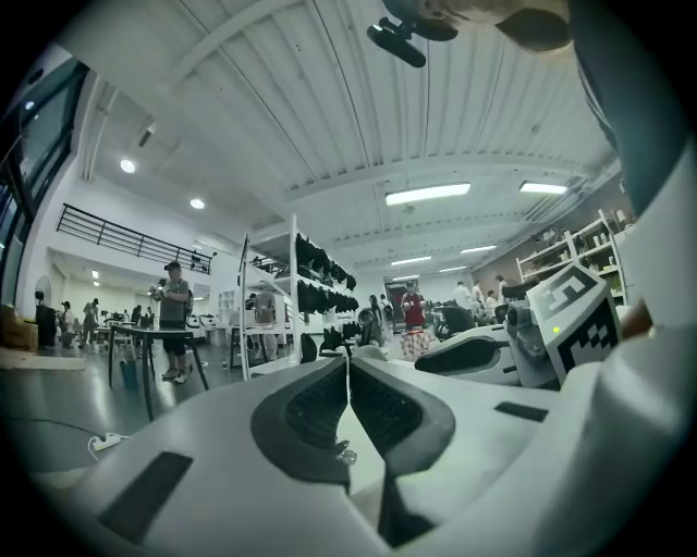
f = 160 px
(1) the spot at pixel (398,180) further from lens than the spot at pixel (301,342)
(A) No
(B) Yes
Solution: (B) Yes
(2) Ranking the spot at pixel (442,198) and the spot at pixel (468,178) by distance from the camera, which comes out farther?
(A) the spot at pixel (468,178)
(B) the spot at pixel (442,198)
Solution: (B) the spot at pixel (442,198)
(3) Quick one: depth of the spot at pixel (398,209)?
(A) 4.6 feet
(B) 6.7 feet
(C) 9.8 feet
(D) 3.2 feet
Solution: (C) 9.8 feet
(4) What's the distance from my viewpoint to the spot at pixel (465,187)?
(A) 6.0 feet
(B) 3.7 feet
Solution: (A) 6.0 feet
